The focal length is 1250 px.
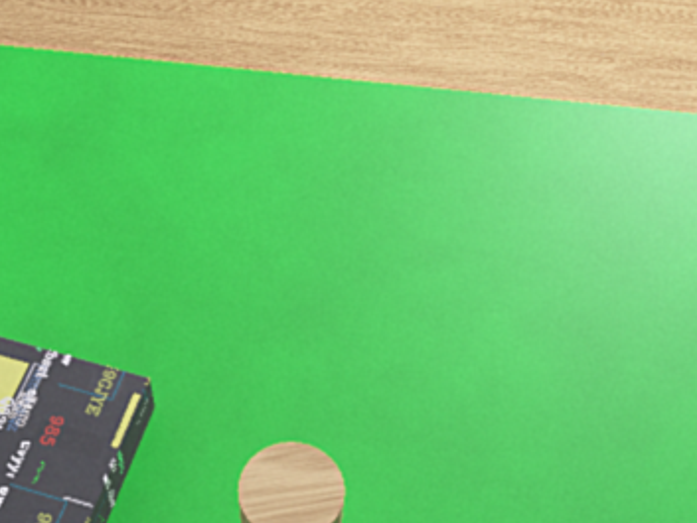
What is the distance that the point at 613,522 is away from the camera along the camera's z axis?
486 mm

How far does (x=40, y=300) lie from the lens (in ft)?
1.75

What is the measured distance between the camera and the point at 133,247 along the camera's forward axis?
21.67 inches

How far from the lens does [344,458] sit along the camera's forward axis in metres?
0.50

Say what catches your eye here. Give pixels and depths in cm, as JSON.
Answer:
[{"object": "box", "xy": [18, 458], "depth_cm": 46.1}, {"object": "cylinder", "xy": [291, 518], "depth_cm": 42.4}]

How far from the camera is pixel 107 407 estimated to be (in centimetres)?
47.5
